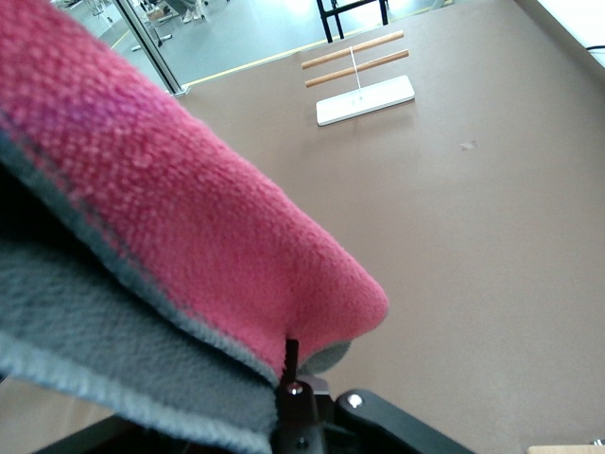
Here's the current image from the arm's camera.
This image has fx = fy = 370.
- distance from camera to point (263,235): 105 mm
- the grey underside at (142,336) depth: 84 mm
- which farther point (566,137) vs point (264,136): point (264,136)
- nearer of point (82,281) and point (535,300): point (82,281)
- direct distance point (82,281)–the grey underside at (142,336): 18 mm
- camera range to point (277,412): 104 mm
